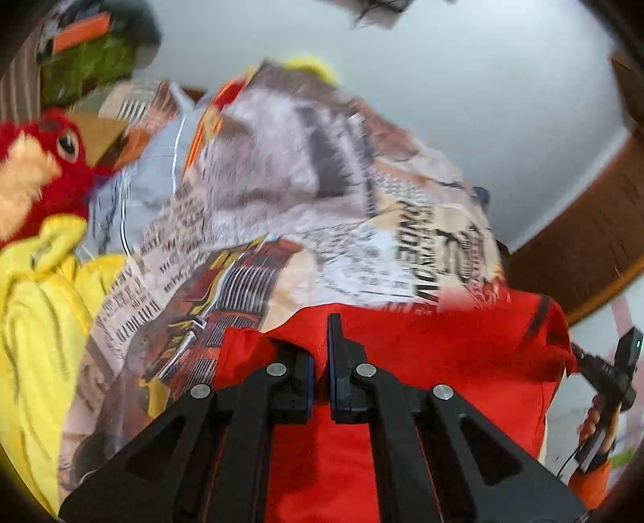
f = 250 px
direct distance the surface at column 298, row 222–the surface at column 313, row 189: 54 mm
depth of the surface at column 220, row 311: 248 mm
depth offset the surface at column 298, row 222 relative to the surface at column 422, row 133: -768 mm
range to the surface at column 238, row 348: 208 mm
